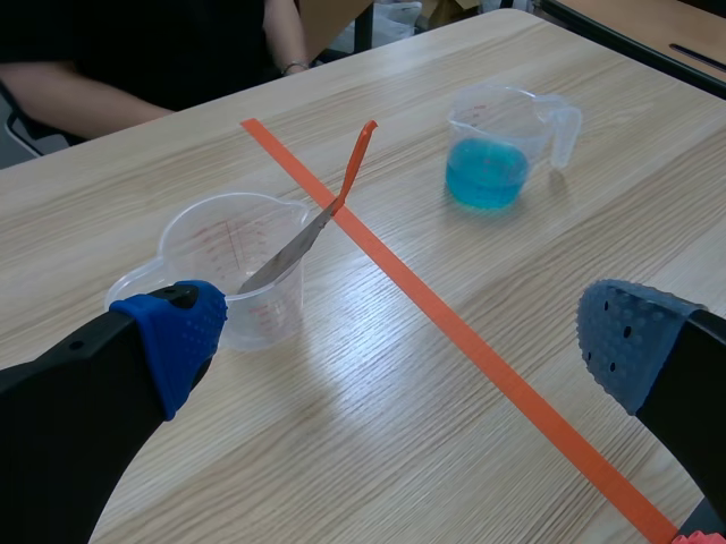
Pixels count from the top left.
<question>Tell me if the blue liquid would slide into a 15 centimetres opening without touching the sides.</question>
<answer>Yes</answer>
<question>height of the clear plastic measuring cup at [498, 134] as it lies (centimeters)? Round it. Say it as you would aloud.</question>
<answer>Eight centimetres</answer>
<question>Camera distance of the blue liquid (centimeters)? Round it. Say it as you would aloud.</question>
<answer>Forty centimetres</answer>
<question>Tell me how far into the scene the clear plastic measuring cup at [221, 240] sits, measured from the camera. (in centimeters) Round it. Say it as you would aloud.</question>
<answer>Thirty-three centimetres</answer>
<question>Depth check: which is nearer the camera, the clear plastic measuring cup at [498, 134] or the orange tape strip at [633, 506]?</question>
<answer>The orange tape strip</answer>
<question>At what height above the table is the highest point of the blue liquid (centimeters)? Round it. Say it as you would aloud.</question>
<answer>Seven centimetres</answer>
